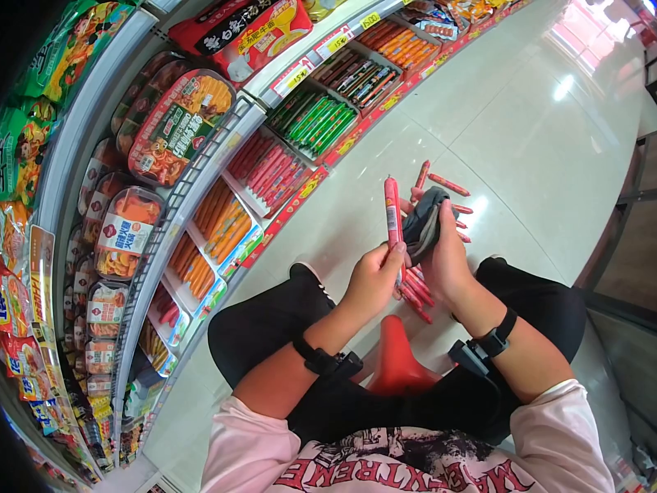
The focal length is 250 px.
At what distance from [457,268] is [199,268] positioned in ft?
2.681

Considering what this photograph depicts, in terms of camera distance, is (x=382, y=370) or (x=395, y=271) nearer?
(x=395, y=271)

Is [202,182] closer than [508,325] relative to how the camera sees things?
No

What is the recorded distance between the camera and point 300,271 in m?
0.905

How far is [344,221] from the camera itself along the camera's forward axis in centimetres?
90.5

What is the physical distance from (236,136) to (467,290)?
1.510ft

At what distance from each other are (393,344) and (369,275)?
0.466m

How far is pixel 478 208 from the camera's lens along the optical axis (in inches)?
31.50

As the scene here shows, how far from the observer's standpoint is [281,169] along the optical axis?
737mm

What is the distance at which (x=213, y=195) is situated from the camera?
0.767 metres

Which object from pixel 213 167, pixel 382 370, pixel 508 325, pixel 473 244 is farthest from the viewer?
pixel 473 244

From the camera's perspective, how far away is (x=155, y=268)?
485 millimetres

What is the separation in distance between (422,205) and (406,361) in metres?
0.480

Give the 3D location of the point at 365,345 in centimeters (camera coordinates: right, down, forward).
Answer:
(13.4, 37.2, 89.2)

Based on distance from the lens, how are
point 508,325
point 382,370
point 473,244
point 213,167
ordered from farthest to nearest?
point 473,244 > point 382,370 > point 213,167 > point 508,325

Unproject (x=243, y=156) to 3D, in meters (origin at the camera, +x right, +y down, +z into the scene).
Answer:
(-0.288, -0.298, 0.775)

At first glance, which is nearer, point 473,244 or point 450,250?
point 450,250

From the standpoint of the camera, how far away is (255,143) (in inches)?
30.22

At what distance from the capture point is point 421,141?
2.714 feet

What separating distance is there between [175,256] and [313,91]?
0.743 meters

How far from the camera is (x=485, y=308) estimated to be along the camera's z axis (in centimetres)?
28.0

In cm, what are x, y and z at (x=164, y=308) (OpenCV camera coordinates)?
(-70.2, 24.9, 88.1)

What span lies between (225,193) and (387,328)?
0.697 meters
